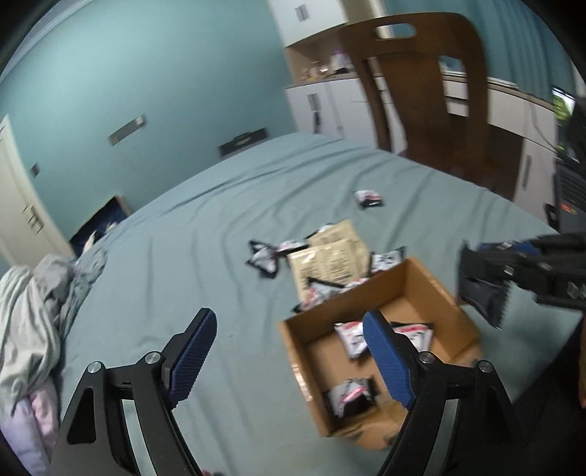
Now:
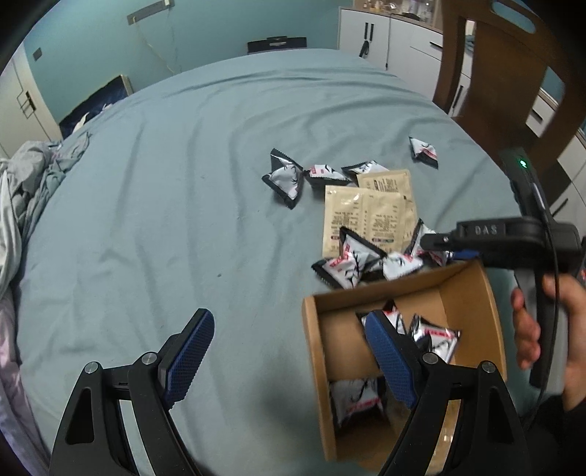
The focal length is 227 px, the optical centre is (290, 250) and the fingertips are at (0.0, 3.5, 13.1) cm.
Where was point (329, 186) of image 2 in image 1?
[291, 253]
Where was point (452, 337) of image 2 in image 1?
[426, 329]
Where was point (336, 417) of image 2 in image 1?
[332, 411]
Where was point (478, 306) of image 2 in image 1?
[433, 297]
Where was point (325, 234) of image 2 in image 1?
[297, 288]
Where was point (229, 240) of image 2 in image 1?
[234, 312]
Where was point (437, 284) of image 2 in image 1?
[399, 292]
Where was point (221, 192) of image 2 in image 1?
[222, 281]
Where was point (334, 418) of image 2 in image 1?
[329, 411]
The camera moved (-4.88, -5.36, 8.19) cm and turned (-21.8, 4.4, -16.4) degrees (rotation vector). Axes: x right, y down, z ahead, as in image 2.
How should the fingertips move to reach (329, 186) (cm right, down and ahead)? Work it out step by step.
Match in image 1: (291, 253)
Lens distortion: small
Corrected for the turn = (291, 253) rotated by (21.8, -4.4, 16.4) degrees = (285, 161)
Shift in x = 285 - 329 = -44 px
Pixels from centre = 285 - 290 = -5 px
Depth = (focal length * move right - pixels from centre * move ahead) / shift = (227 * (-4.88) - (-5) * 8.19) / (-44) = (-1107.76 - (-40.95)) / (-44) = -1066.81 / (-44) = 24.2 cm
Right of the camera ~ 4.3 cm
Down from the camera ~ -7.2 cm
Offset = (right, down, depth) - fingertips = (4.3, -7.2, 24.2) - (0.0, 3.5, 13.1) = (4.3, -10.7, 11.1) cm
Would closing now pinch that exact spot? no
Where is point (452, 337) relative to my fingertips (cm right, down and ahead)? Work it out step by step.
Match in image 1: (426, 329)
Lens distortion: too large to triangulate
Depth ~ 17.5 cm
Right of the camera ~ 16.6 cm
Down from the camera ~ 8.9 cm
Offset = (right, down, depth) - fingertips = (16.6, 8.9, 17.5) - (0.0, 3.5, 13.1) = (16.6, 5.4, 4.4) cm
Would closing now pinch that exact spot? no
